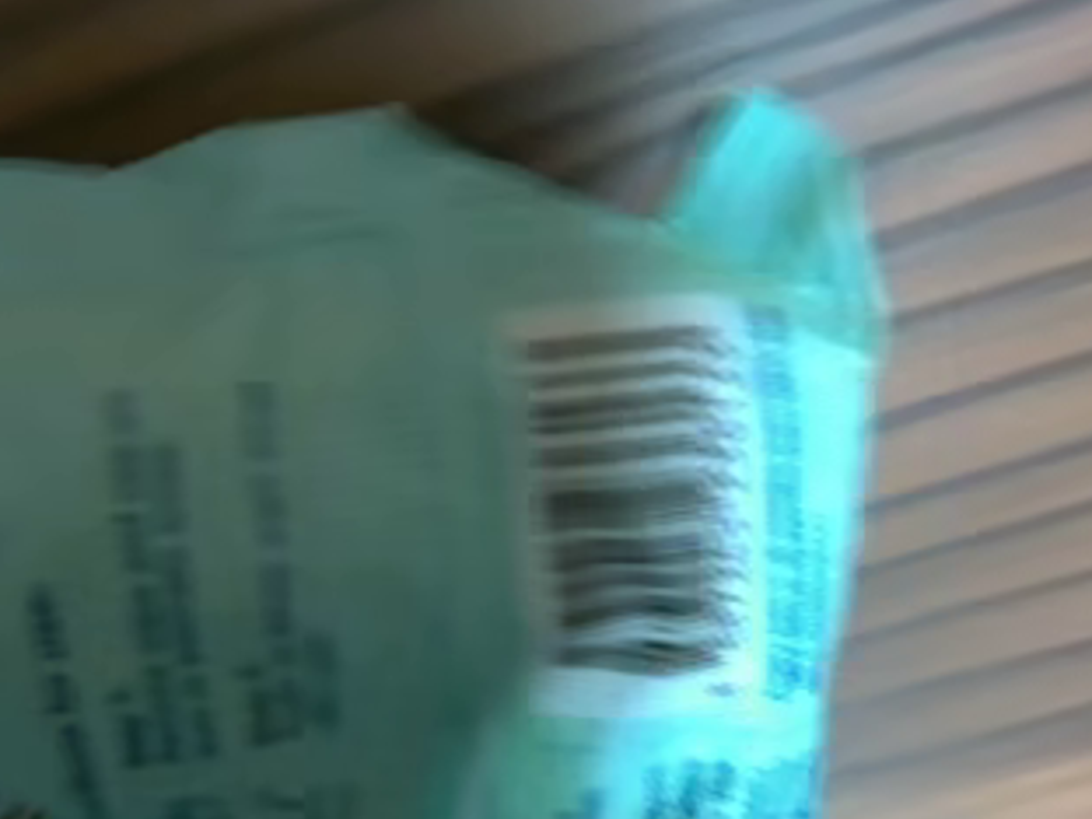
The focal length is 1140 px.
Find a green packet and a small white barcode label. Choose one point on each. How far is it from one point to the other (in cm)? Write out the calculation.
Green packet: at (243, 488), depth ≈ 7.7 cm
Small white barcode label: at (635, 369), depth ≈ 7.6 cm
Gap across the image ≈ 2.8 cm
Depth gap = 7.7 - 7.6 = 0.1 cm
Distance = √(gap across the image² + depth gap²) = √(2.8² + 0.1²) = 2.8 cm
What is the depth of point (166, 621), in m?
0.08
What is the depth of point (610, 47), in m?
0.08
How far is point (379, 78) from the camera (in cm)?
8.4
